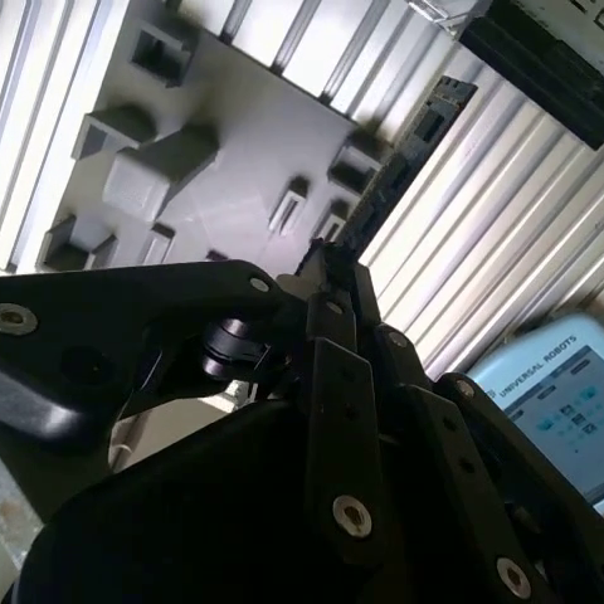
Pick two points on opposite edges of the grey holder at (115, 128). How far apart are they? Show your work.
True span ≈ 5.1 cm
Opposite edges: (78, 136), (151, 122)
Span in pixels = √((151 - 78)² + (136 - 122)²) = 74 px
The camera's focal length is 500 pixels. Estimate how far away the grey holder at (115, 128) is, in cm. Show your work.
Distance = focal length · true span / span in pixels = 500 · 5.1 / 74 = 34.5 cm
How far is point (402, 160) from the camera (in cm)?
15.4
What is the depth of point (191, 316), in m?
0.095
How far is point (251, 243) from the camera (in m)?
0.399
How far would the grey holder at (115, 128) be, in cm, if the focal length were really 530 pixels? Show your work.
Distance = focal length · true span / span in pixels = 530 · 5.1 / 74 = 36.5 cm
